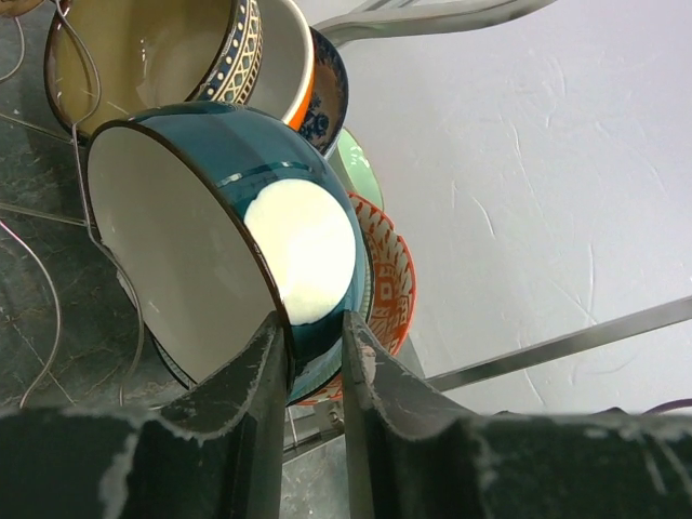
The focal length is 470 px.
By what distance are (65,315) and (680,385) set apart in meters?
0.705

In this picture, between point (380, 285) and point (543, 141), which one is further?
point (543, 141)

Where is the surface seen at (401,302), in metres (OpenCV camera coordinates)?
(0.027, 0.021, 0.235)

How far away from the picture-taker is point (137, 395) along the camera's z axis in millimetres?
239

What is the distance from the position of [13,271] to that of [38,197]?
4.5cm

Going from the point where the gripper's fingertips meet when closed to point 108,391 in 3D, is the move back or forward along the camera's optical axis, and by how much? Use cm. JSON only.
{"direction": "forward", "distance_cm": 7.5}

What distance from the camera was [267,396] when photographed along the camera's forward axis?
0.081 metres

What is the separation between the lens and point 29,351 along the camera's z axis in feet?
0.644

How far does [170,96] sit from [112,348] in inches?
5.16

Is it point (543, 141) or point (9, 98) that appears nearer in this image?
point (9, 98)

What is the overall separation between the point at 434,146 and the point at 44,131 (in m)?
0.555

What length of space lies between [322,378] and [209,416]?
0.252ft

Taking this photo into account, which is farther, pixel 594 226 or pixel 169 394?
pixel 594 226

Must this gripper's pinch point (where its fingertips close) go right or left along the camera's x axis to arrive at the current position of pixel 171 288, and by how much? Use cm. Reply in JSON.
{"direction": "left", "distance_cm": 7.0}

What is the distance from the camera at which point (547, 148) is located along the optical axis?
0.653 metres

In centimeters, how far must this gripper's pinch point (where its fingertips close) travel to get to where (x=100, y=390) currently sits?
13.8

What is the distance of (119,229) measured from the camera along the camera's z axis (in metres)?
0.202

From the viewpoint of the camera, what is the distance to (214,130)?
0.426 feet

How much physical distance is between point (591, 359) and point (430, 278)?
0.792 feet

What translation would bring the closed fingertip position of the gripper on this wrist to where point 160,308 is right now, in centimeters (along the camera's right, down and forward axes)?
(-7.6, 0.4, 6.3)

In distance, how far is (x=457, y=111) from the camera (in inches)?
27.17

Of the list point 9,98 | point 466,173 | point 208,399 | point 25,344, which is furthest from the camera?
point 466,173

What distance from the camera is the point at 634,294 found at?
0.629 m

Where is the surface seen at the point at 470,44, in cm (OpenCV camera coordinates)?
(17.7, -30.7, 67.8)

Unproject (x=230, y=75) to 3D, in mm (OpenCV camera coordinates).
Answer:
(-47, -75, 186)

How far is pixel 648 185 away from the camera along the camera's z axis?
616 mm

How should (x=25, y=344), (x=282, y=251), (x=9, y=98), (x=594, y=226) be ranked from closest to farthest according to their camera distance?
(x=282, y=251), (x=25, y=344), (x=9, y=98), (x=594, y=226)
